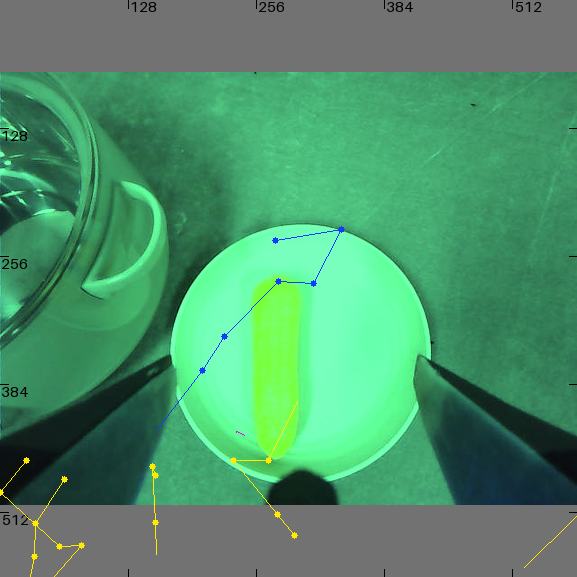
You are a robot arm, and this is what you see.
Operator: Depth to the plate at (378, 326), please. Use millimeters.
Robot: approximately 339 mm
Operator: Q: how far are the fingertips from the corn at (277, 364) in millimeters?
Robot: approximately 169 mm
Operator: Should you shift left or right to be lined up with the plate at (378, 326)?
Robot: right
